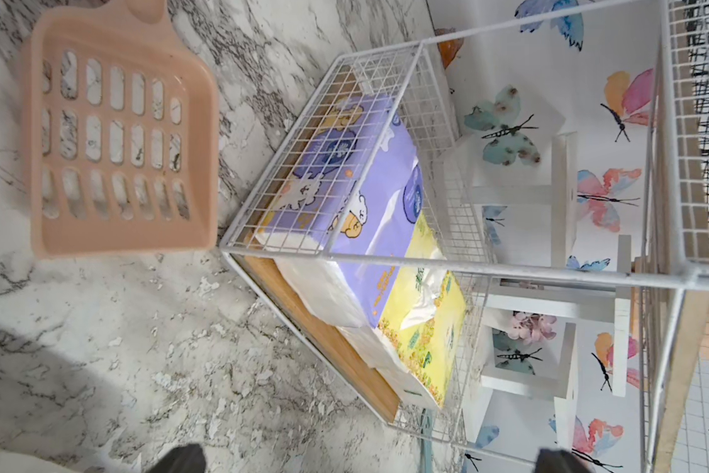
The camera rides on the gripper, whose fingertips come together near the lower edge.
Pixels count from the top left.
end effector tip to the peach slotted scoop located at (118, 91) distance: 20.1 cm
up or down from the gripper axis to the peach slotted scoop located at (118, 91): up
